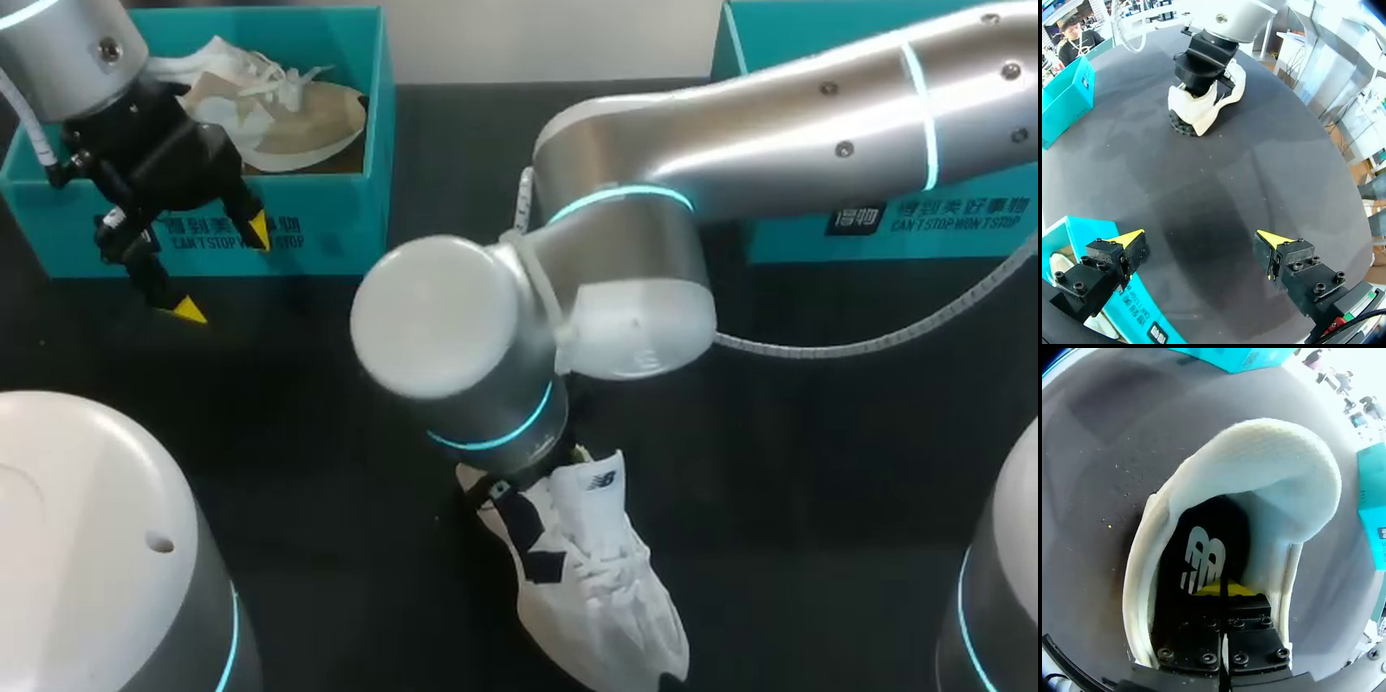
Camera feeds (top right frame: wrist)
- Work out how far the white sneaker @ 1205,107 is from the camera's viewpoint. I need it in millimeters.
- roughly 298 millimeters
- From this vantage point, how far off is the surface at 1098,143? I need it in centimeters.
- roughly 33.0 centimeters
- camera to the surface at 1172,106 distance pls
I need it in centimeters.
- roughly 27.7 centimeters
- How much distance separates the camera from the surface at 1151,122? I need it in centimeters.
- roughly 35.4 centimeters
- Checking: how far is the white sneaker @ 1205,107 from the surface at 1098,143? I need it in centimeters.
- roughly 31.2 centimeters
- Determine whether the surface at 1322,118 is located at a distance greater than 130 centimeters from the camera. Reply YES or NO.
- NO
